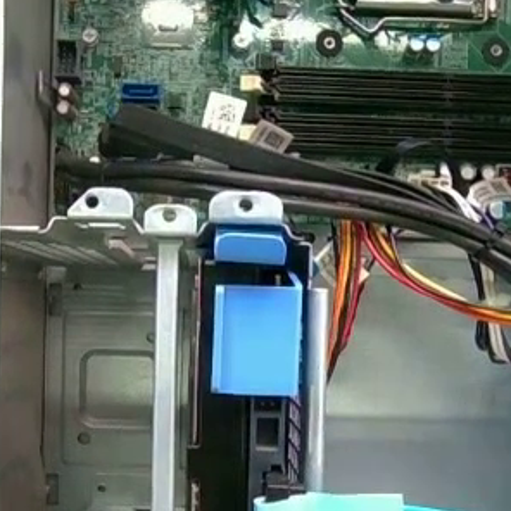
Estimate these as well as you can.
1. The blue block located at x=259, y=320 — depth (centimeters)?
16.3
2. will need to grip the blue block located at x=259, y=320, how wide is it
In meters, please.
0.020
